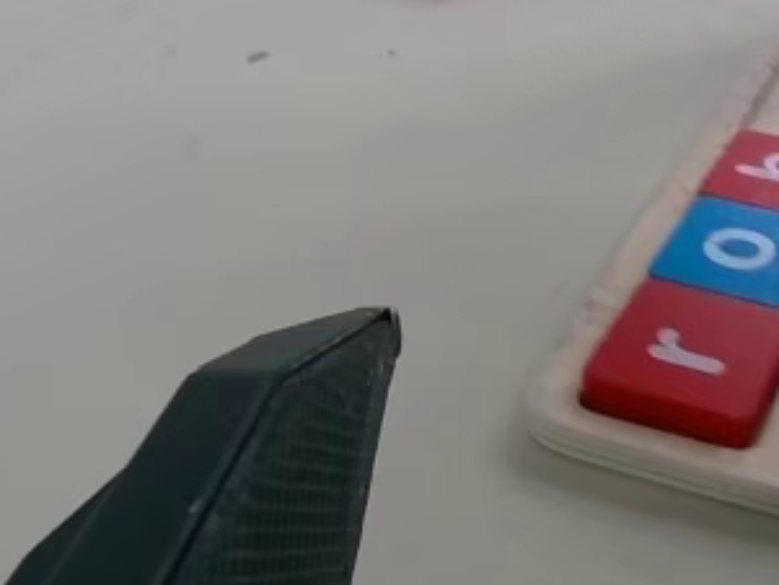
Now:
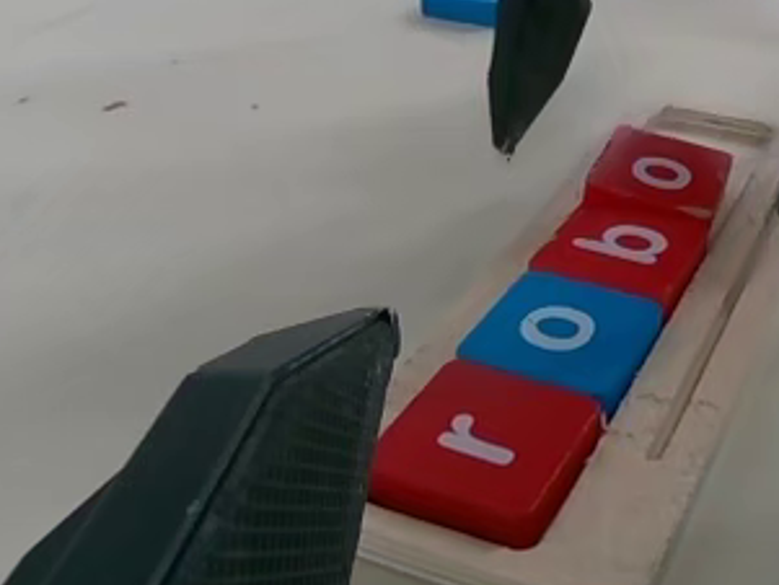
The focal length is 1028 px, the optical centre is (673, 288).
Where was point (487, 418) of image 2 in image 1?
[690, 331]
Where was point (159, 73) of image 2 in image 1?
[294, 23]
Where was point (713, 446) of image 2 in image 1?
out of view
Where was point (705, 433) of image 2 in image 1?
out of view
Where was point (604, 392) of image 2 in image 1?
out of view
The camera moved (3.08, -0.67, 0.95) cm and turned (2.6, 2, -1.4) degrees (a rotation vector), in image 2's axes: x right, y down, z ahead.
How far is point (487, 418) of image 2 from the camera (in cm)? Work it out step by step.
In image 1: (690, 331)
Lens distortion: small
Without the rotation = (690, 331) rotated by (-2.6, -2, 1.4) degrees = (652, 378)
Shift in x = 652 - 487 = 165 px
Pixels from centre = 652 - 673 = -21 px
Depth = (focal length * move right - pixels from centre * move ahead) / shift = (1028 * 3.08 - (-21) * 0.95) / 165 = (3166.24 - (-19.95)) / 165 = 3186.19 / 165 = 19.3 cm
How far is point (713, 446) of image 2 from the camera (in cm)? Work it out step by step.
In image 1: out of view, so can't triangulate
Depth by eye ~ 19.7 cm
